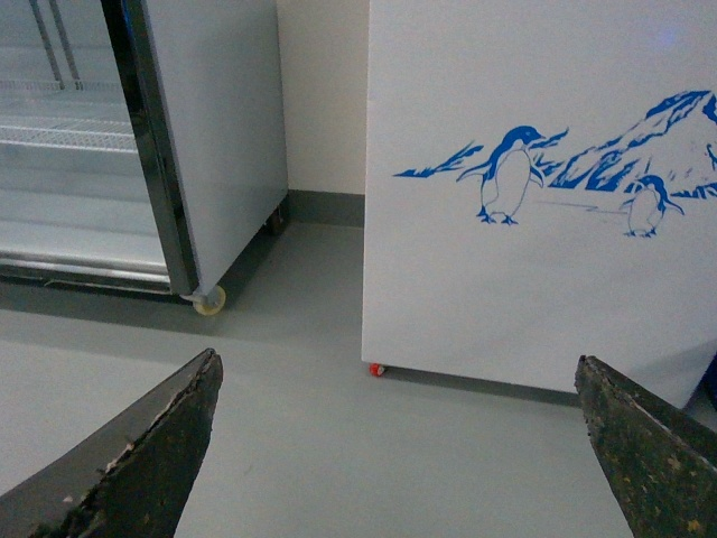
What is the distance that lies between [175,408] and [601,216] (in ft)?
1.743

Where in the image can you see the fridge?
[539,279]

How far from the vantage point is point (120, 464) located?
6.5 centimetres

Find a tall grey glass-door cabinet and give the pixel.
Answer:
[213,135]

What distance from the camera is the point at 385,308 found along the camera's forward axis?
2.088 ft

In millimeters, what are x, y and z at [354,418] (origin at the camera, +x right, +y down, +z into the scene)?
(-6, 253, 789)

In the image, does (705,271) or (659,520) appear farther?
(705,271)

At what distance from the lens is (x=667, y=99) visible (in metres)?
0.438

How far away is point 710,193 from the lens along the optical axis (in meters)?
0.472

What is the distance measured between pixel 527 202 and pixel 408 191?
0.137 meters

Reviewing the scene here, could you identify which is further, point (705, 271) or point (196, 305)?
point (196, 305)

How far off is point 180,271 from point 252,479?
0.352 metres

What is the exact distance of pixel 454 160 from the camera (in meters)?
0.510

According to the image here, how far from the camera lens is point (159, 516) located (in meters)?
0.077

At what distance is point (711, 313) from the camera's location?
54.7 centimetres

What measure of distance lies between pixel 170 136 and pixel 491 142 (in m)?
0.446

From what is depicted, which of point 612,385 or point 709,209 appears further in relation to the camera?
point 709,209

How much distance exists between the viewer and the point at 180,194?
700mm

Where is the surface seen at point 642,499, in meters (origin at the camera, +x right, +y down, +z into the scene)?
(0.051, 0.040, 0.080)
